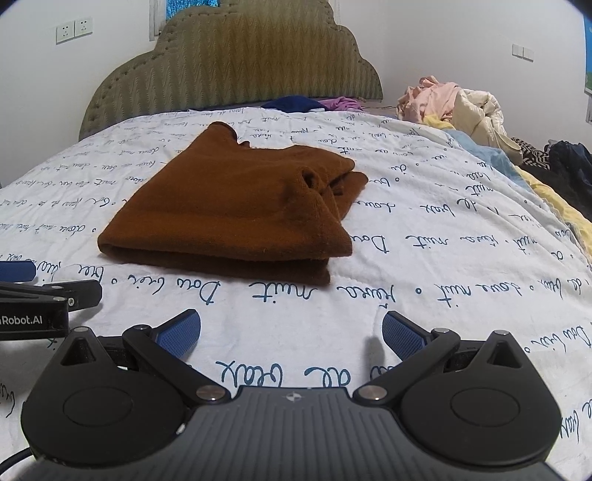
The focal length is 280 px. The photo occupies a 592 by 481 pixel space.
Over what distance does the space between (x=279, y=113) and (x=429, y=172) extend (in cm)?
43.8

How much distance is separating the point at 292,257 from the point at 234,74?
4.366 ft

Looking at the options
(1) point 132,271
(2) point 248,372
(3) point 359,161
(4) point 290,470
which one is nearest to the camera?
(4) point 290,470

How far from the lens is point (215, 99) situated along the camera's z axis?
1.161 m

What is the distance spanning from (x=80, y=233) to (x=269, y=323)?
0.233 metres

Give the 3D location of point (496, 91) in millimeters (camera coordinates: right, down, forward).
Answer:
(1395, -1063, 1268)

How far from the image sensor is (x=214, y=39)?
981mm

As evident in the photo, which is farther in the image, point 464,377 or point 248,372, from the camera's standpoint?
point 248,372

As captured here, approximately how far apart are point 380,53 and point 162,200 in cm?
228.1

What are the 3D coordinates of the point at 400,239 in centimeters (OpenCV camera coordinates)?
(9.6, -0.7, 23.3)

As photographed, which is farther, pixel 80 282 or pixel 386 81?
pixel 386 81

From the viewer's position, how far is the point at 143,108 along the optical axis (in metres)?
0.953

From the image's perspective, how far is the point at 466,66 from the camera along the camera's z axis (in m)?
1.346

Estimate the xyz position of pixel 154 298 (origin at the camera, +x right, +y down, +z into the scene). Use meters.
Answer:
(-0.097, 0.036, 0.173)

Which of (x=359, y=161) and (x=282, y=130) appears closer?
(x=359, y=161)

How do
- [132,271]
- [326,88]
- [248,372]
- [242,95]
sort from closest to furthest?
[248,372], [132,271], [242,95], [326,88]

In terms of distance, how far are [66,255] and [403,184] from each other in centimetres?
38.9

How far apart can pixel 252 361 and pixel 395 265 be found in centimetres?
13.0

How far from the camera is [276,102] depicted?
3.524 feet

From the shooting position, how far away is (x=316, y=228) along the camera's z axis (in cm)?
17.4

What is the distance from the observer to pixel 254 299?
0.578ft

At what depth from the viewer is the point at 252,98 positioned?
4.227ft

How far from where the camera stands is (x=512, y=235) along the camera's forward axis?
0.751 ft
